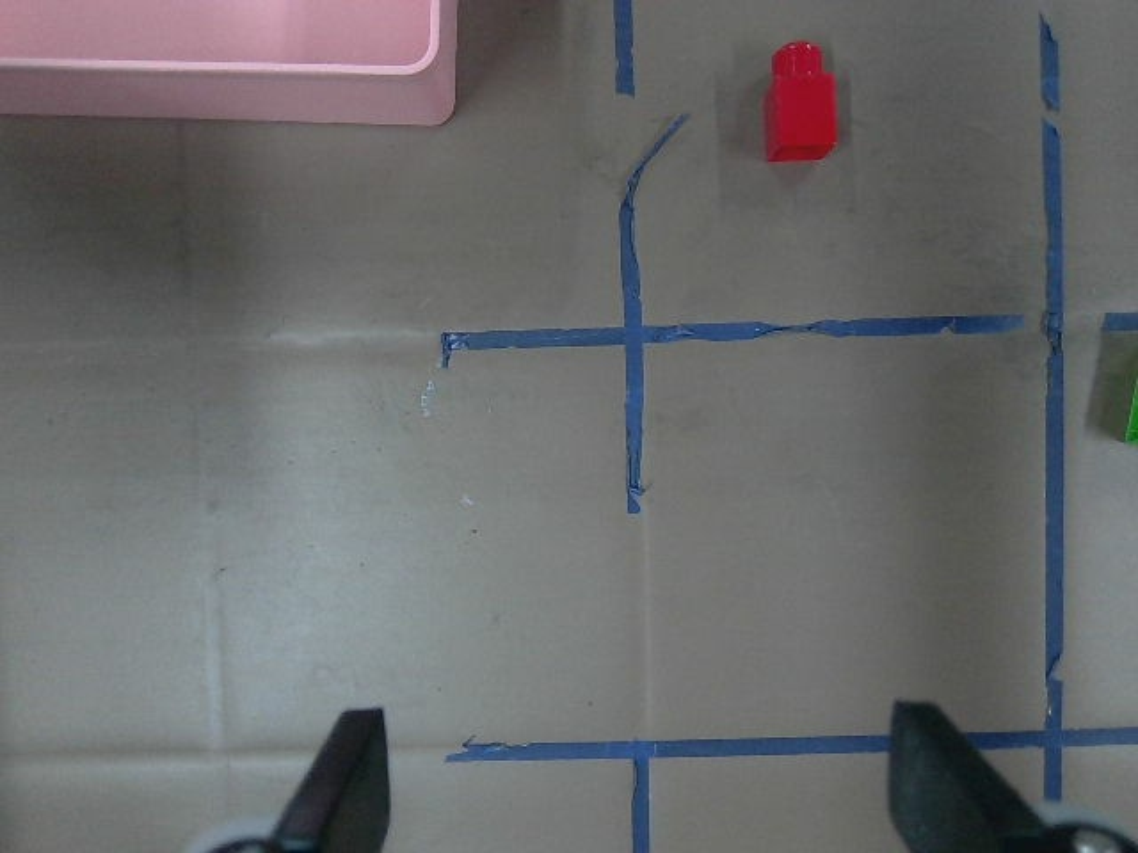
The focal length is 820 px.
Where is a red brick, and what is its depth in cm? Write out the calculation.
Location: (799, 102)
Opposite edges: (801, 41), (801, 160)
Span in the image = 160 − 41 = 119 px
Real span ≈ 6.1 cm
Distance from the camera = focal length × real span / span in the image = 820 × 6.1 / 119 = 42.0 cm
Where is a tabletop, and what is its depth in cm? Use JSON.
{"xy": [534, 585], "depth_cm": 47.8}
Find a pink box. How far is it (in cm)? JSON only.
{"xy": [212, 95], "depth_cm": 40.8}
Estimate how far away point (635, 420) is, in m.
0.474
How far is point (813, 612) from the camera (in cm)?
47.7
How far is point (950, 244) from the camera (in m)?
0.467
